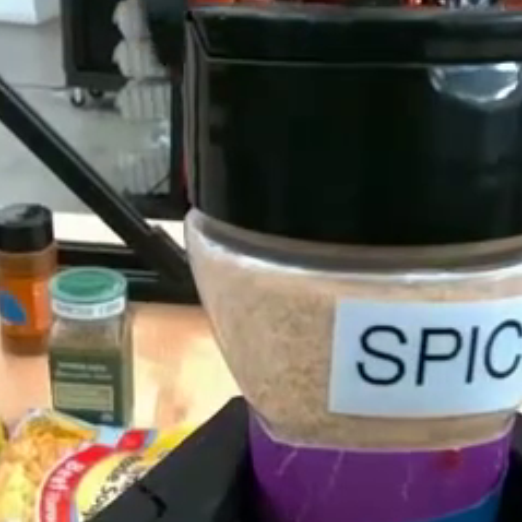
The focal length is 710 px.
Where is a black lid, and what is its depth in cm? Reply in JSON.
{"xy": [383, 116], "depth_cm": 6.3}
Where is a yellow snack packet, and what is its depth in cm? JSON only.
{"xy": [73, 461], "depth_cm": 36.7}
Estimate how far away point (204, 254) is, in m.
0.075
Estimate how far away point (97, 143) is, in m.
3.148
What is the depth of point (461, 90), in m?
0.063
